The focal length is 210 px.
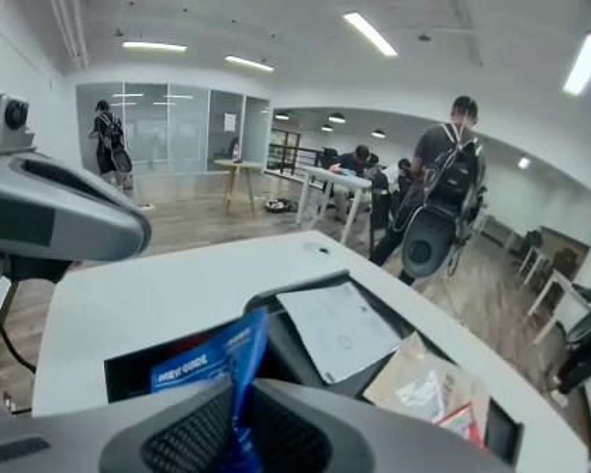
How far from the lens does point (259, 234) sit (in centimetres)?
239.4

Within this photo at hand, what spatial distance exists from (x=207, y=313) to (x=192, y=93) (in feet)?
18.27

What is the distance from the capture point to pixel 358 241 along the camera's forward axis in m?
2.80

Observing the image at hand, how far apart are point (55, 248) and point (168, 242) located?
83.24 inches

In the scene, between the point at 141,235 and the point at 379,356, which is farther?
the point at 379,356

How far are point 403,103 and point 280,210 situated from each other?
3.18 m

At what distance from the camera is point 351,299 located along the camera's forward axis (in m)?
0.20

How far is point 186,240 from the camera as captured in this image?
196.3 cm

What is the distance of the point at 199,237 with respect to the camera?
2065 millimetres

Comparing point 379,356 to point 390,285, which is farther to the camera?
point 390,285

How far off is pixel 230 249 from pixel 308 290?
257mm

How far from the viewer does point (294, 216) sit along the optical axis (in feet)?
10.51

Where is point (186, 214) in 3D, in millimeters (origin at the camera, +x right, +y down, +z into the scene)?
(-1398, -323, 2543)

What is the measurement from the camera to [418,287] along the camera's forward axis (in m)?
2.11

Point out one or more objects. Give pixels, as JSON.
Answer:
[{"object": "blue packet", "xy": [245, 362]}]

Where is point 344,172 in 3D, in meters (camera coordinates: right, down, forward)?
(0.597, -0.778, 2.640)

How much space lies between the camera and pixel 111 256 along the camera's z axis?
0.08 meters

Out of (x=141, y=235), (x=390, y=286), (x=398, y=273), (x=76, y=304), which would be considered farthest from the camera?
(x=398, y=273)
